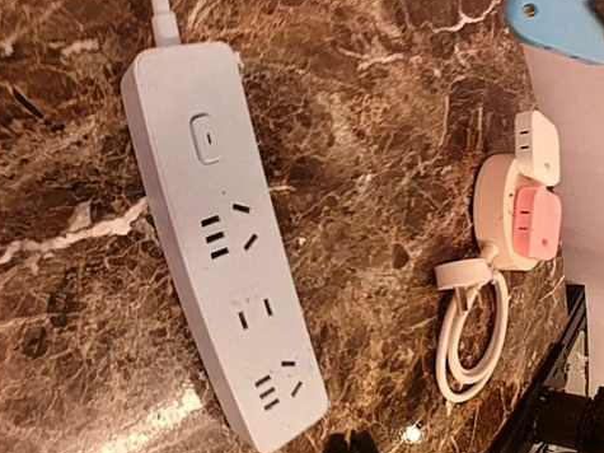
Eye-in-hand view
Q: Looking at the white power strip, how wide is it?
A) 79 millimeters
B) 46 millimeters
A: B) 46 millimeters
Q: How far is the white power strip from where the picture was taken?
A) 253 millimeters
B) 149 millimeters
C) 87 millimeters
A: B) 149 millimeters
